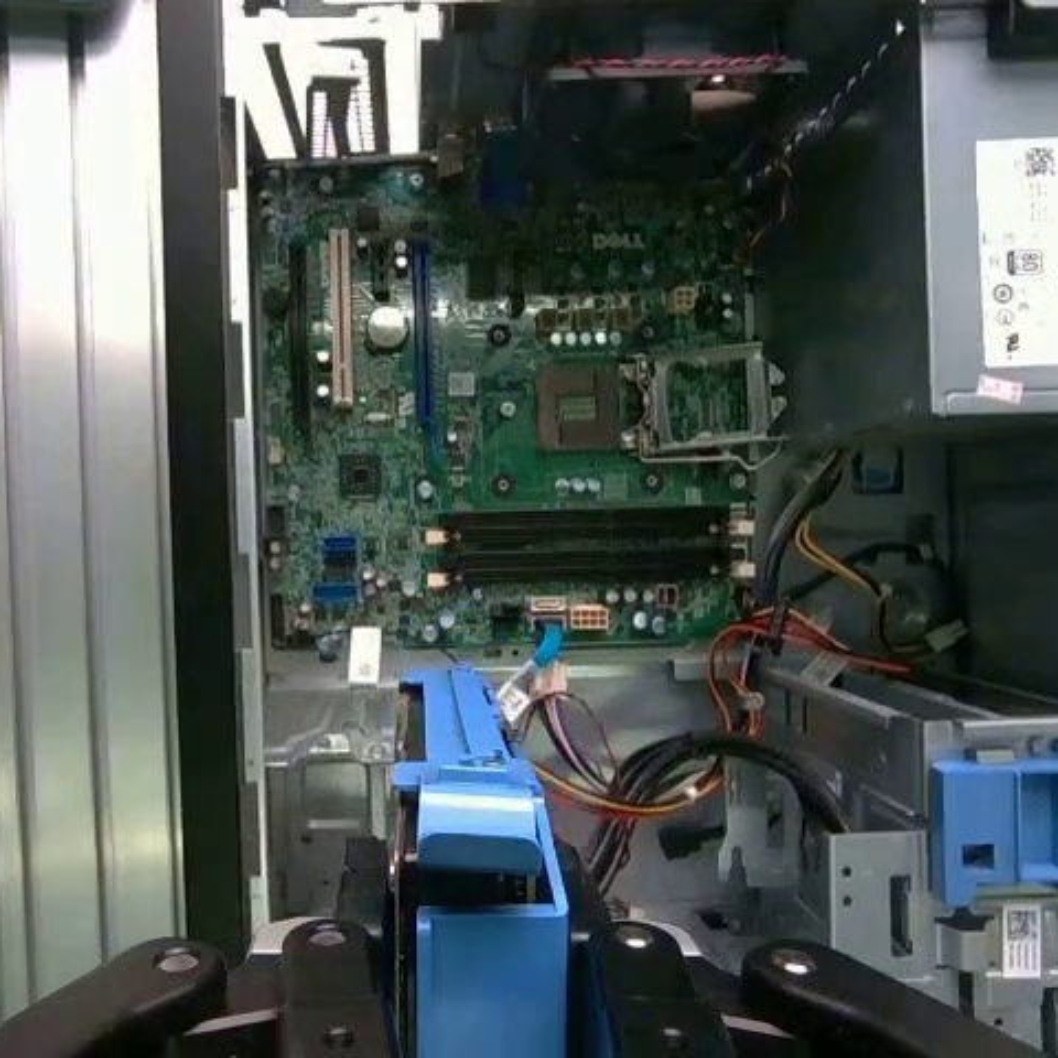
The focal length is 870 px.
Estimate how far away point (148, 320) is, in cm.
45.8
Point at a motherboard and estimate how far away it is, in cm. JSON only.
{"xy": [523, 406], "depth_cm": 44.1}
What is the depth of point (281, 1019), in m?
0.094
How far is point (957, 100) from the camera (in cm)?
29.7
